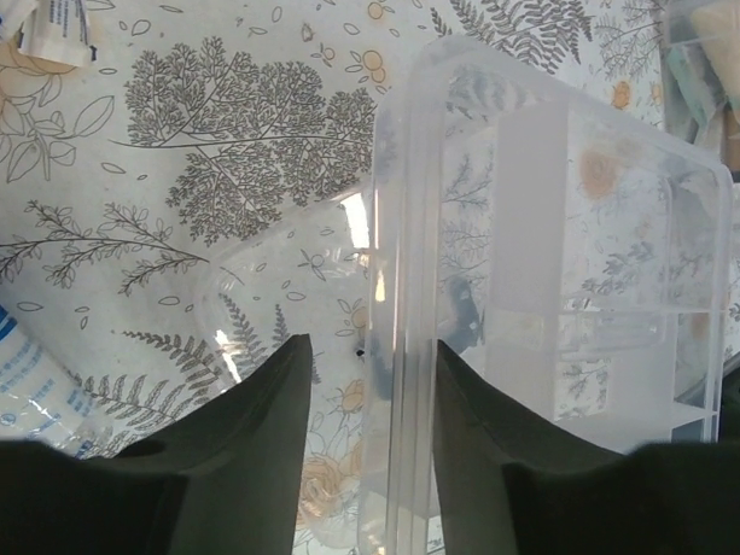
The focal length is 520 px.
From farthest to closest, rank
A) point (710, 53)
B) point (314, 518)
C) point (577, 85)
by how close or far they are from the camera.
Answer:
point (710, 53), point (577, 85), point (314, 518)

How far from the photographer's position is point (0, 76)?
18.6cm

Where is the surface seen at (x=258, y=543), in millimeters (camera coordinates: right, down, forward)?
(-18, 44, 85)

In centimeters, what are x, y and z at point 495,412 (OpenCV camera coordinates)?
(2.2, 2.4, 9.0)

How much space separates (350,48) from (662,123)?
28.0 centimetres

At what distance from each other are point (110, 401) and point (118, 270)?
5.6 centimetres

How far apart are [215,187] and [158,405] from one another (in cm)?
10.0

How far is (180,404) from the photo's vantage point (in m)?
0.236

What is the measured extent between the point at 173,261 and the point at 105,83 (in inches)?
2.94

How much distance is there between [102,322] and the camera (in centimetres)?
21.5

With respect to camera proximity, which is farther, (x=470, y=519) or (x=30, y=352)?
(x=30, y=352)

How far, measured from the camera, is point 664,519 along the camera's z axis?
35 mm

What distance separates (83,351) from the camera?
213 millimetres

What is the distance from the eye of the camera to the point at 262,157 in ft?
0.788

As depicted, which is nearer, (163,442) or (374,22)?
(163,442)

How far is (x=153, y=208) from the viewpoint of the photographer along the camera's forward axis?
219 millimetres

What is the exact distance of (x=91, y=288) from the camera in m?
0.211

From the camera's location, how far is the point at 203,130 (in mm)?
225

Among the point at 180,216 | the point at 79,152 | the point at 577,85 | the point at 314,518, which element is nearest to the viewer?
the point at 79,152

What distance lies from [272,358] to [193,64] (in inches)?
6.08

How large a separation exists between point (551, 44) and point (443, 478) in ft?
0.996

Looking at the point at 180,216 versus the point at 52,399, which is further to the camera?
the point at 180,216

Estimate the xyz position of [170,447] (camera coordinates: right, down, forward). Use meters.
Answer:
(-0.028, 0.024, 0.072)
